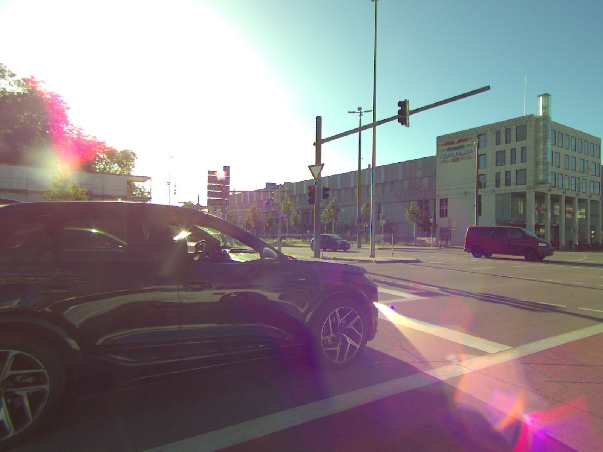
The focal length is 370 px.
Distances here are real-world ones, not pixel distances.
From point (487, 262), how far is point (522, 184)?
171 ft

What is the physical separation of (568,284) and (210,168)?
2794 centimetres

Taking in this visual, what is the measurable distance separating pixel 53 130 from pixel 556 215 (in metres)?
79.9

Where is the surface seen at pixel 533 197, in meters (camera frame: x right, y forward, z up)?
(42.23, 67.78, 5.01)

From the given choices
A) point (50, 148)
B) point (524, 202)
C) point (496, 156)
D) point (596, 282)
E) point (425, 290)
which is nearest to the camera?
point (425, 290)

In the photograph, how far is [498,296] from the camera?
8278 millimetres

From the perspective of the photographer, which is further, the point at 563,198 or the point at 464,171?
the point at 563,198

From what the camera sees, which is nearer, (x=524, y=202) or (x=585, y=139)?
(x=524, y=202)

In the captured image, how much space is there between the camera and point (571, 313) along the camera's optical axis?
680 centimetres

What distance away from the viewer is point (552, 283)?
10592 mm

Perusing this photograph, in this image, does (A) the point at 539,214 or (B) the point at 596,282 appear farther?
(A) the point at 539,214

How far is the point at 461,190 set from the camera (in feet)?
228

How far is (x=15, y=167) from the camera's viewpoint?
39914 millimetres

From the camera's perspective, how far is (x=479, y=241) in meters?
23.6

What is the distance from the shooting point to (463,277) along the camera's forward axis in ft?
37.7

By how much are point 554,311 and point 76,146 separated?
2218 inches

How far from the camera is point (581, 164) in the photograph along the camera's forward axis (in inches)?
2788

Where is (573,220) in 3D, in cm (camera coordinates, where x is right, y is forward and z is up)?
(4991, 6856, 103)

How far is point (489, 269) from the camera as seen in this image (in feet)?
46.3

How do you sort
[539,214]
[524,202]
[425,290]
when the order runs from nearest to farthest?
1. [425,290]
2. [524,202]
3. [539,214]

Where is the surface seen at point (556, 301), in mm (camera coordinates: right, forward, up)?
(5370, 7857, -1525)

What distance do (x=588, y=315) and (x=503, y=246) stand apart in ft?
57.4

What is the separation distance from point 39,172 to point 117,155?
2324 centimetres
